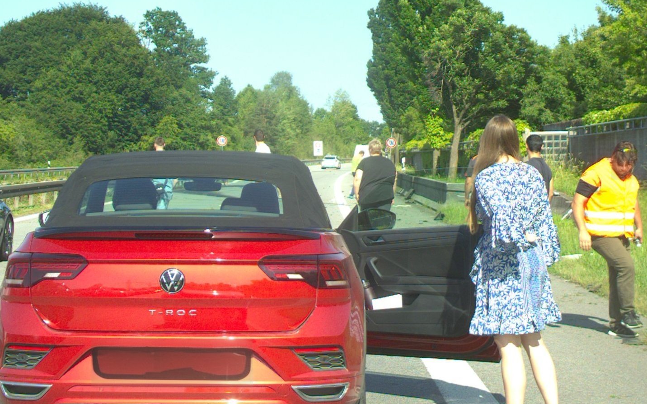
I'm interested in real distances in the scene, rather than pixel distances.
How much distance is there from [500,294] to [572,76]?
146 feet

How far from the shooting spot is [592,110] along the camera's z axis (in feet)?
166

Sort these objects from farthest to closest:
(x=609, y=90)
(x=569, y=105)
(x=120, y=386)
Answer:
(x=569, y=105), (x=609, y=90), (x=120, y=386)

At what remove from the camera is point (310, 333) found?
6.87m

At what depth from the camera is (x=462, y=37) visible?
53.4m

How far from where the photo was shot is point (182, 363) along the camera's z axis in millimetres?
6819

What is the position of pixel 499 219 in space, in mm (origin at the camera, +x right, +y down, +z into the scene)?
(902, 86, 7951)

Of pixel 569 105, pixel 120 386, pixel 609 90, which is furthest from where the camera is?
pixel 569 105

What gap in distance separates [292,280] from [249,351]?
382 mm

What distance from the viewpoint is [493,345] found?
8.31m

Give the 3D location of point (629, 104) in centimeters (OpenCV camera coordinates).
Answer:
(872, -276, 4434)

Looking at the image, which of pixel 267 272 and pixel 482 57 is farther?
pixel 482 57

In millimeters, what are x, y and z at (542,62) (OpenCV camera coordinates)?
(7639, -4858, 54123)

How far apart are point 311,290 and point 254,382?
1.56 feet

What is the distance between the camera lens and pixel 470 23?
5295 centimetres

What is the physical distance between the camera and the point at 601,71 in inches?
2030

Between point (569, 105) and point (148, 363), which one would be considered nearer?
point (148, 363)

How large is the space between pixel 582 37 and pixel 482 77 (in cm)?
395

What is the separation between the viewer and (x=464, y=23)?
5307 centimetres

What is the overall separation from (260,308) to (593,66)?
4614 centimetres

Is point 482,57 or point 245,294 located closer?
point 245,294

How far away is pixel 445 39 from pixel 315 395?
188 feet

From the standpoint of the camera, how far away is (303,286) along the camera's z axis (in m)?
6.91
